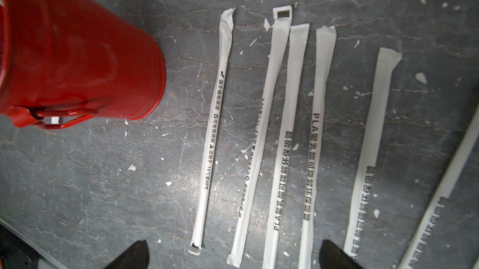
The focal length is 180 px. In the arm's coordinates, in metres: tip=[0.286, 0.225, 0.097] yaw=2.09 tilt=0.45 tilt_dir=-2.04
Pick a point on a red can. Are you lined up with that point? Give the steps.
Red can: pixel (77, 64)
Spot straight below the gripper: (259, 193)
Gap right in the picture ≈ -0.105 m
Gap up in the picture ≈ 0.096 m
Picture right, in the arm's axes = (cos(yaw), sin(yaw)) = (cos(2.09), sin(2.09)) = (-0.496, 0.868)
Picture up, in the arm's axes = (-sin(yaw), cos(yaw)) = (-0.868, -0.496)
Move = gap right × picture right + gap up × picture up = -0.105 × (-0.496, 0.868) + 0.096 × (-0.868, -0.496) = (-0.031, -0.139) m
New position = tip + move = (0.286, 0.225) + (-0.031, -0.139) = (0.255, 0.086) m
Length of the move = √((-0.031)² + (-0.139)²) = 0.142 m
Lined up (within 0.02 m)? 0.142 ≥ 0.02, so no
